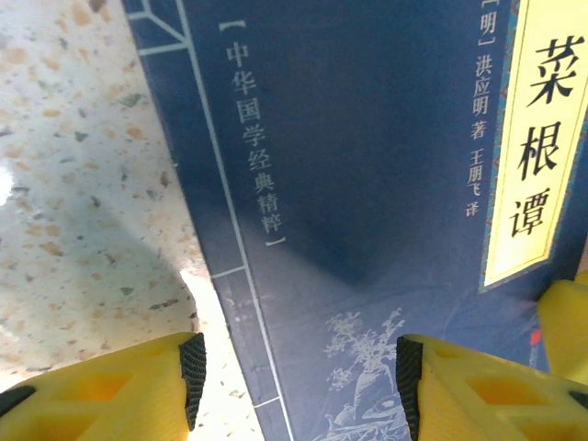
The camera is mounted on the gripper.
Prompt: what's the gap in depth from the spot at pixel (160,272) to the spot at pixel (451,308)
Response: About 0.033 meters.

Prompt: what's the gap in depth from the dark blue book at pixel (367,184) to the spot at pixel (580,193)
Response: About 0.032 meters.

Prompt: the camera and the spot at pixel (25,209) less than 0.2 meters apart? (yes/no)
Response: Yes.

Prompt: So how far away from us is the spot at pixel (495,389) in this picture?
Response: About 0.070 meters.

Prompt: How far away from the viewer does the spot at pixel (193,234) sit?
Response: About 0.088 meters.

Prompt: What depth does the camera see the spot at pixel (348,39) at?
Response: About 0.074 meters.

Prompt: The dark blue book at pixel (367,184) is how far from the spot at pixel (348,39)?
Response: About 0.034 meters.

Prompt: Report the point-to-point distance between the spot at pixel (25,209) and the spot at pixel (193,234).
Response: About 0.035 meters.

